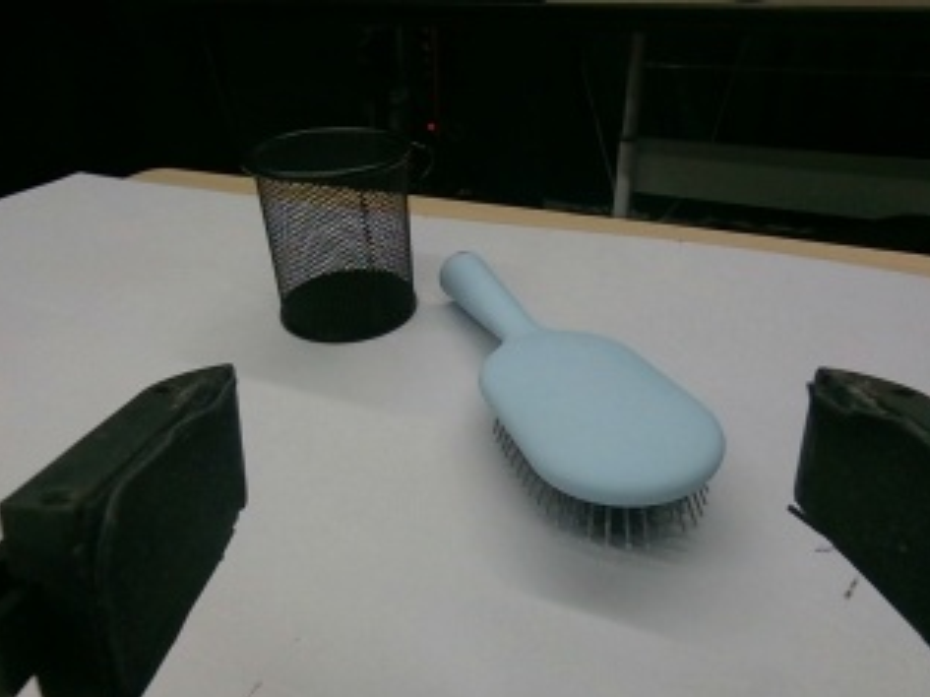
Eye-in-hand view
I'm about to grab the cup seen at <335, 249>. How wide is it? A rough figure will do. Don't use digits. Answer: Eight centimetres
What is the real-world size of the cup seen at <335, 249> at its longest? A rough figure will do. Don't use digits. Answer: Twelve centimetres
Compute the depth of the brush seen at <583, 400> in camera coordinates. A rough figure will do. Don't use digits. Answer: Twenty-four centimetres
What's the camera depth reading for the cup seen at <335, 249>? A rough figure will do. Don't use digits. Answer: Thirty-three centimetres
